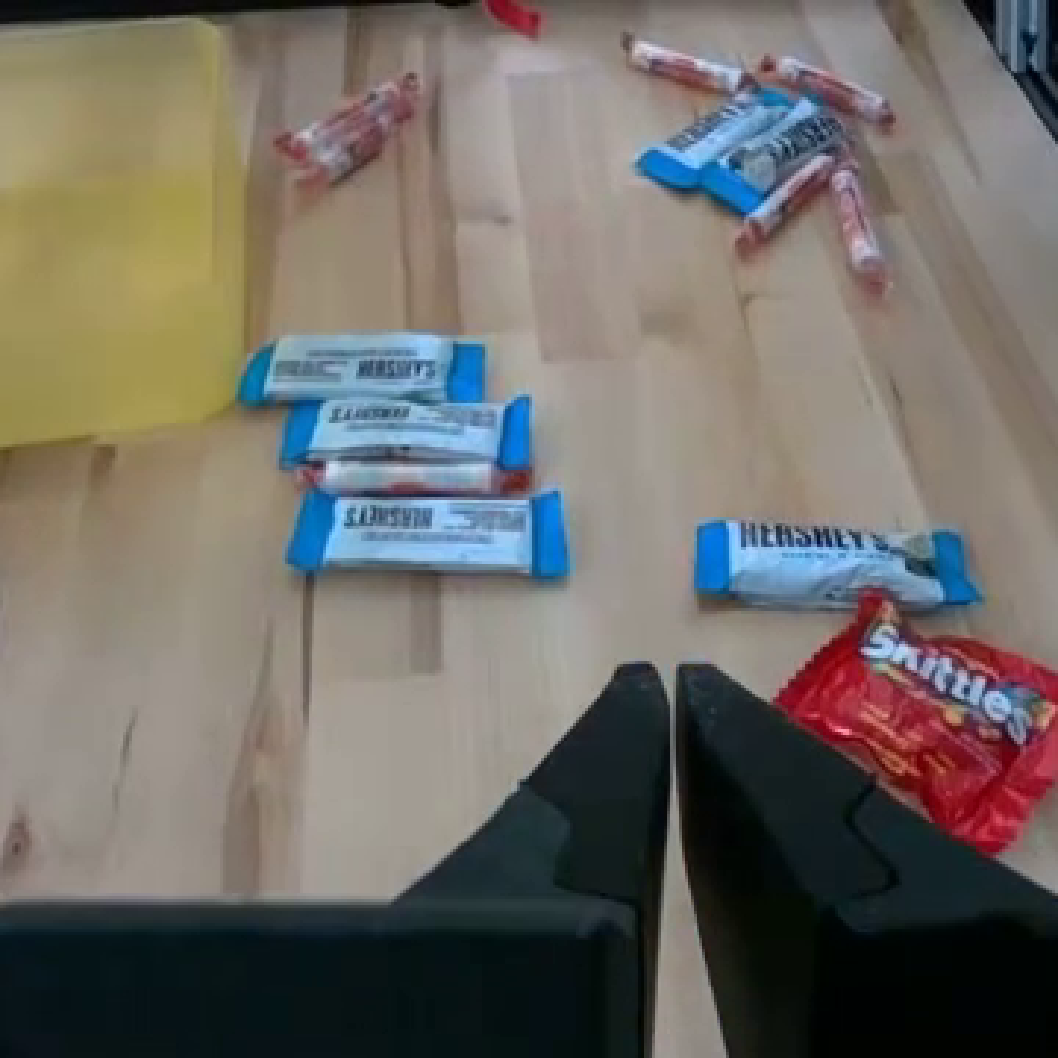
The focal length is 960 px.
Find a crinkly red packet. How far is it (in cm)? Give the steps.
Position in the image: (965, 721)
Endpoints: (845, 632), (1051, 783)
Size in the image = √((1051 - 845)² + (783 - 632)²) = 255 px
True size ≈ 7.4 cm
Distance from the camera = focal length · true size / size in the image = 960 · 7.4 / 255 = 27.9 cm
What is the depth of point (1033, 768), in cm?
28.2
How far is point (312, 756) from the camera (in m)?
0.29
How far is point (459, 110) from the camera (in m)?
0.49
